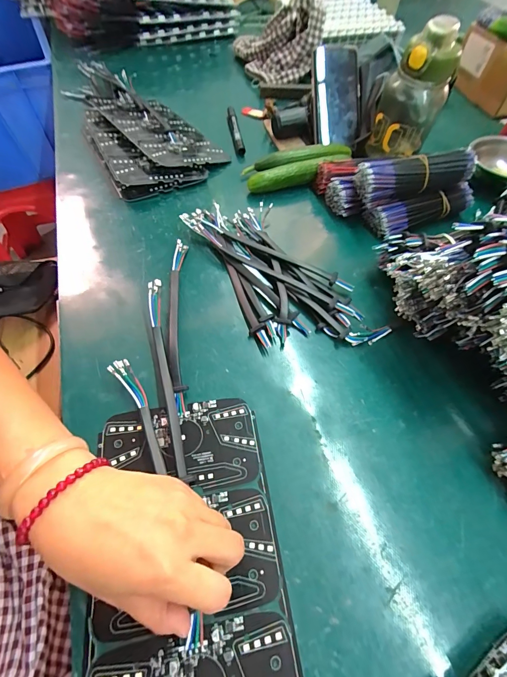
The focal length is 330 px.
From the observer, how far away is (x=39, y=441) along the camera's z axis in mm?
223

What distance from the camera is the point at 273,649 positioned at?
21.8 centimetres

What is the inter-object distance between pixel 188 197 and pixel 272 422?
35.5cm

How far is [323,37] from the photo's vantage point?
640mm

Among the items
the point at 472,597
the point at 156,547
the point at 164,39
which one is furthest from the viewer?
the point at 164,39

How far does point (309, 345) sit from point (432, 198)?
283 millimetres

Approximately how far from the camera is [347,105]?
1.762 ft

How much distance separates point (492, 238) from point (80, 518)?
1.087ft

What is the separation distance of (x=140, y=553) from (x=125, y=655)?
9.1 cm

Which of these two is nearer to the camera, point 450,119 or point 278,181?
point 278,181

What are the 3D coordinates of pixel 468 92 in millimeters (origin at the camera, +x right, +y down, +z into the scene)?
(435, -496, 658)

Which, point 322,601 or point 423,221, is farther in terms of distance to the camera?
point 423,221

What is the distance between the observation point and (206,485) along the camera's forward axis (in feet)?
0.880

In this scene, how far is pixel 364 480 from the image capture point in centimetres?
28.2

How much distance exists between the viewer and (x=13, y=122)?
723 millimetres

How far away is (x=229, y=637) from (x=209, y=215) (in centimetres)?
43.2

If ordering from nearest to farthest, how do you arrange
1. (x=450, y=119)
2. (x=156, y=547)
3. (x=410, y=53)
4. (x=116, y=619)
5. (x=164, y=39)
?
(x=156, y=547), (x=116, y=619), (x=410, y=53), (x=450, y=119), (x=164, y=39)

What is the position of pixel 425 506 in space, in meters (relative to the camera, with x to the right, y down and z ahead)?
(0.143, 0.140, 0.272)

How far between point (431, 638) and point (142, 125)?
70.1cm

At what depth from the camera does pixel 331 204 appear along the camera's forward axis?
0.473m

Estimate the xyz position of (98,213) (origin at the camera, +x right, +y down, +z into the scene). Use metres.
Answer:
(-0.209, -0.169, 0.442)

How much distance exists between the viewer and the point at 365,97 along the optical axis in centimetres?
53.7

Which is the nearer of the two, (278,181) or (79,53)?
(278,181)
